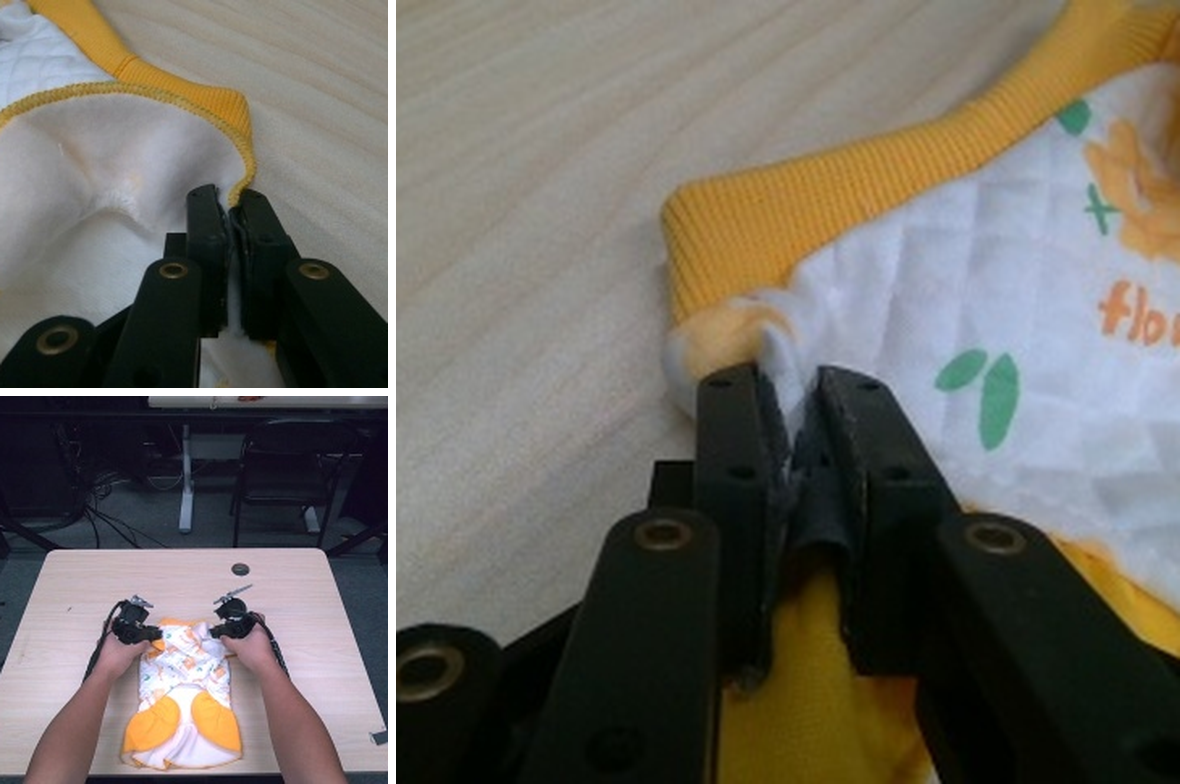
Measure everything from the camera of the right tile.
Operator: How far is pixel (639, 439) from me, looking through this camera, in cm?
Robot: 11.3 centimetres.
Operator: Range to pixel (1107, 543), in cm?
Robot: 8.9 centimetres.
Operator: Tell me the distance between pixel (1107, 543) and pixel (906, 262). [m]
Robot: 0.045 metres.
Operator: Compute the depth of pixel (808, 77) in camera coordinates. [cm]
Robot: 14.8 centimetres.
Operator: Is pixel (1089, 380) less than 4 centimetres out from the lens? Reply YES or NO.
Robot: NO.
